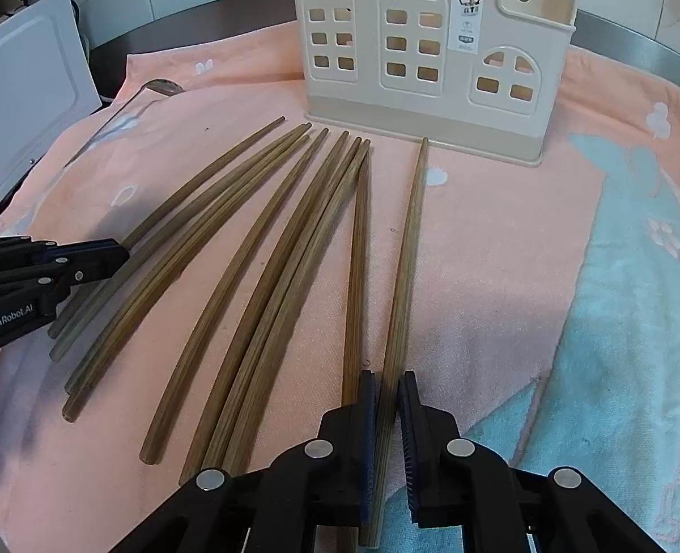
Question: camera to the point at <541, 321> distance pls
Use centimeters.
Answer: 13.3 cm

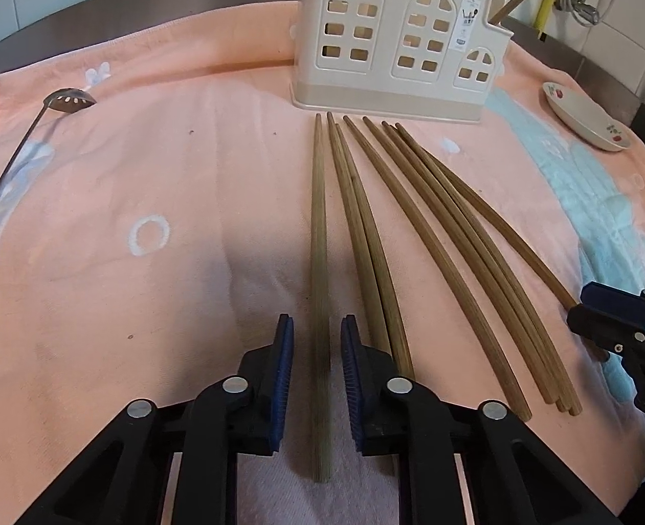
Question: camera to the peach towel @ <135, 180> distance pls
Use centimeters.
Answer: 17.0 cm

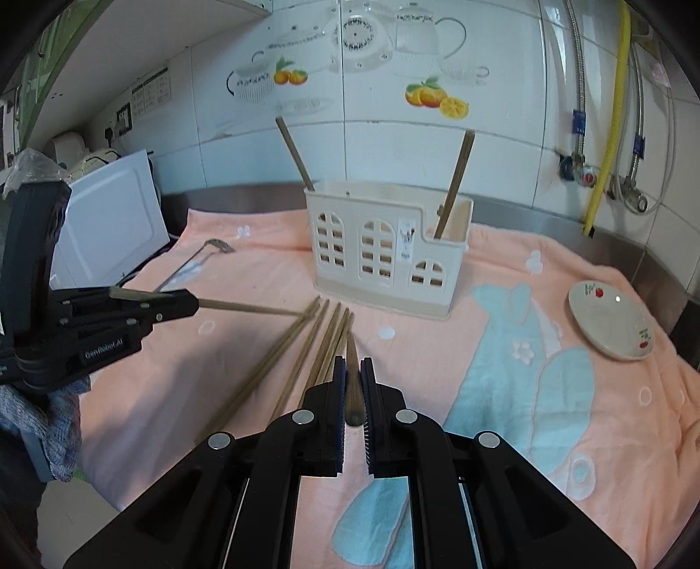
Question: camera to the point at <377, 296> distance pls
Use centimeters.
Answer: 33.8 cm

